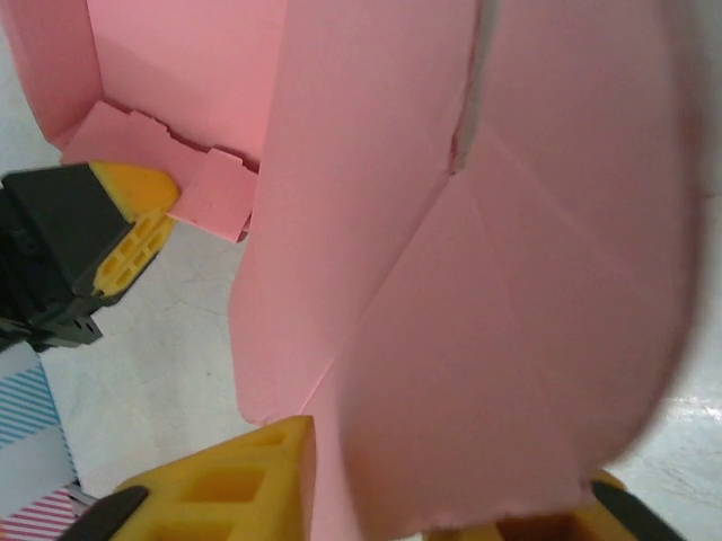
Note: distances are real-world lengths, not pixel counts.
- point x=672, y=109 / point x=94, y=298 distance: 23.8 centimeters.
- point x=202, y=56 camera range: 19.5 centimeters.
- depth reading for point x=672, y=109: 13.5 centimeters.
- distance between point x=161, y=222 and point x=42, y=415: 56.1 centimeters.
